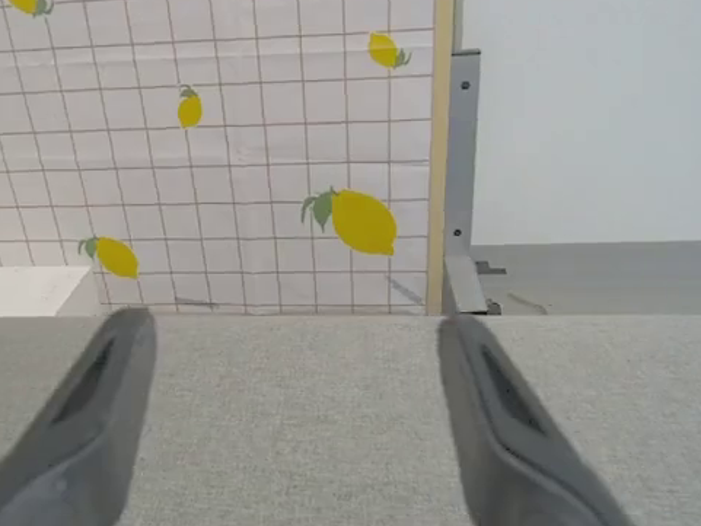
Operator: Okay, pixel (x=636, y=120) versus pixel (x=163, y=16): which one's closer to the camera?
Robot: Pixel (x=163, y=16)
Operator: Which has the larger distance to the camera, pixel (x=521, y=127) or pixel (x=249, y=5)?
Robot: Pixel (x=521, y=127)
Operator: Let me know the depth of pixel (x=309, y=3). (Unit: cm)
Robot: About 80 centimeters
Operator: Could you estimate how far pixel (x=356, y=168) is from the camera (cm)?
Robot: About 89 centimeters
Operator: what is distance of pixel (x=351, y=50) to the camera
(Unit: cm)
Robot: About 82 centimeters
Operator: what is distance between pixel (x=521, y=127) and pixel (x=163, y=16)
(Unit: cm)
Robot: About 52 centimeters
